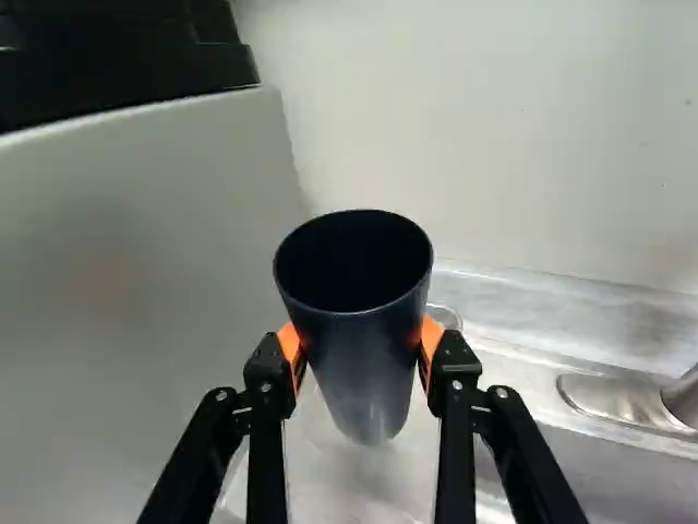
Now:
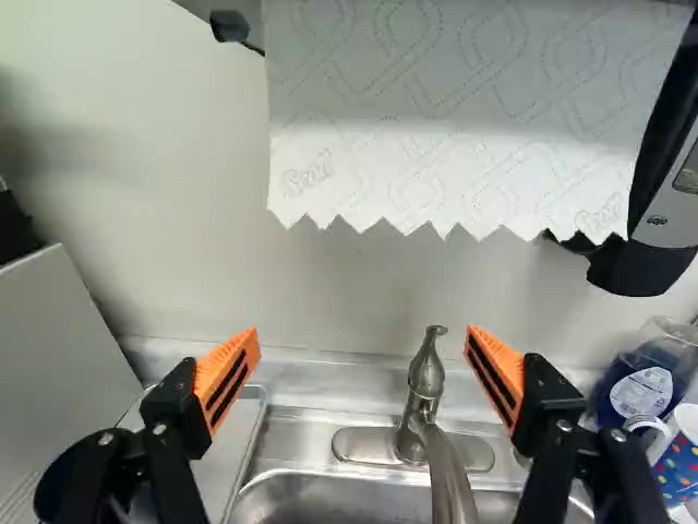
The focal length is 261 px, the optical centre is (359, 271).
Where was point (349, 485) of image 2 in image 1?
[589, 443]
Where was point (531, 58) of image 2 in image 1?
out of view
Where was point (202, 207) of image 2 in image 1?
[443, 37]
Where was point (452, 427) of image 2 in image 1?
out of view
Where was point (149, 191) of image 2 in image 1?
[375, 20]
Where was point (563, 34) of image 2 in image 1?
out of view
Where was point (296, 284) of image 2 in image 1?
[543, 165]
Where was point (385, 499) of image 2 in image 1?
[633, 470]
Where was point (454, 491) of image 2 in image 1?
out of view
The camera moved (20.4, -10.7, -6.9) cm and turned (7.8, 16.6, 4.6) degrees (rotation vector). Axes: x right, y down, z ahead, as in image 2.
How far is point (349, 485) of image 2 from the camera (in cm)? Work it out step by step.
Same point in image 1: (589, 443)
Lens distortion: too large to triangulate
Estimated depth ≈ 39.5 cm
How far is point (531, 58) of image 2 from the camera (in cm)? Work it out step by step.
Same point in image 1: out of view, so can't triangulate
Estimated depth ≈ 12.3 cm
